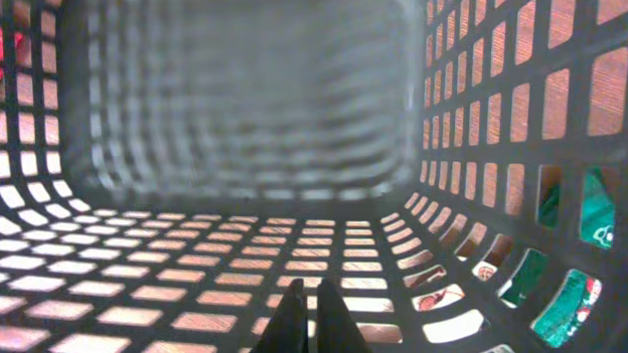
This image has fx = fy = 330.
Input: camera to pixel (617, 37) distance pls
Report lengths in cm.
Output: 10 centimeters
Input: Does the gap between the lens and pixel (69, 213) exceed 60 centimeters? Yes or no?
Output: no
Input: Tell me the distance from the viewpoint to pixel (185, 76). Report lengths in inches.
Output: 13 inches
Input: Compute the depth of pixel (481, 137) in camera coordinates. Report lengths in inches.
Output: 7 inches
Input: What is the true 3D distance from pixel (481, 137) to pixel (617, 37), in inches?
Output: 3 inches
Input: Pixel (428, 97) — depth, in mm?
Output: 276 millimeters
